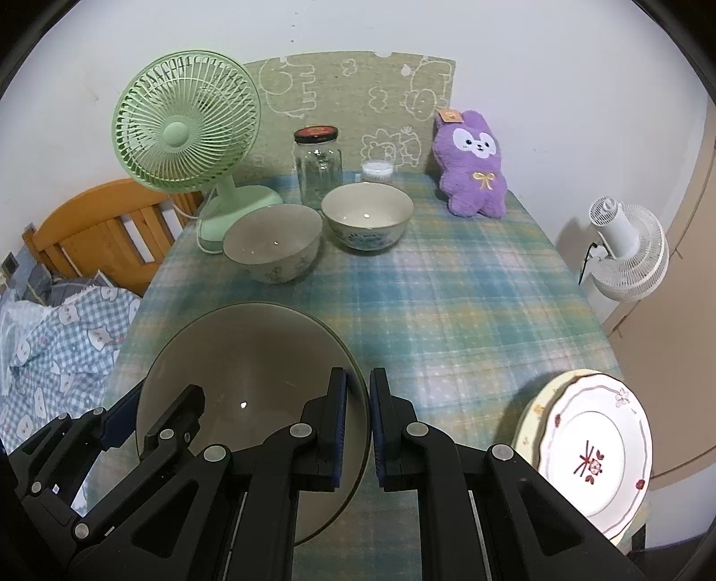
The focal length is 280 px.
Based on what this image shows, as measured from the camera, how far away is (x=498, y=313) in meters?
0.315

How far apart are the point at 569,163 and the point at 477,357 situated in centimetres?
61.8

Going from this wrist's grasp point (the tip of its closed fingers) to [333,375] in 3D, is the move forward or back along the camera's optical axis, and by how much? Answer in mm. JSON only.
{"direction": "back", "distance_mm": 19}

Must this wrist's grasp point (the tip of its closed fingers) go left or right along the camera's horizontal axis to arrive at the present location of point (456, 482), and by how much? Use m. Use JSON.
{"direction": "right", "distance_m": 0.024}

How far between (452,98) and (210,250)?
1.750 ft

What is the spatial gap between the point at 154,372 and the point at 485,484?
6.43 inches

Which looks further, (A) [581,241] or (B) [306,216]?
(A) [581,241]

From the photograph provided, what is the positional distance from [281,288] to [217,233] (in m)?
0.187

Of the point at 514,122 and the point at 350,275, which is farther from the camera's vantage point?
the point at 514,122

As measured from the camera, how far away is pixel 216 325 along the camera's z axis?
0.478ft

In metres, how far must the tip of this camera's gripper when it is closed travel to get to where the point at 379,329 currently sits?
0.179

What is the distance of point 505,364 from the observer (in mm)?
271

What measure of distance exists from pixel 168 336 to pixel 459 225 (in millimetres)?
479

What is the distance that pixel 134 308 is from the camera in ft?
2.033

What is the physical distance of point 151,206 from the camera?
0.516 metres

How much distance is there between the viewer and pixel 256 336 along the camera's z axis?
0.499ft

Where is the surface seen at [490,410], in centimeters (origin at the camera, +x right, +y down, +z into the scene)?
(13.5, 10.4, 24.0)

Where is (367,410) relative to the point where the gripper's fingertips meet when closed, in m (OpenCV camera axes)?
(0.004, 0.006, -0.021)

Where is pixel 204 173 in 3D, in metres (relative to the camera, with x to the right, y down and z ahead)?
(-0.205, -0.180, 0.300)

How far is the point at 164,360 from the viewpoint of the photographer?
128 mm

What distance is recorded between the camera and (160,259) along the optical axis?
0.654 m

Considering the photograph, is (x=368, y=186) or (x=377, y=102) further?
(x=377, y=102)

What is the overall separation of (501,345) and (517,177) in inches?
19.05

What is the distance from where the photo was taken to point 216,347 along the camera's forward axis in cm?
14.9

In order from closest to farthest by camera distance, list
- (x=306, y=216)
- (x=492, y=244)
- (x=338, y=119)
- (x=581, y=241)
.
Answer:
(x=306, y=216)
(x=492, y=244)
(x=338, y=119)
(x=581, y=241)

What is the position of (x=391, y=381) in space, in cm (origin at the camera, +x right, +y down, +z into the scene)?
(3.5, 7.5, 26.6)

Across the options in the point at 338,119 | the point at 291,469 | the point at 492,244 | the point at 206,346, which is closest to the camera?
the point at 291,469
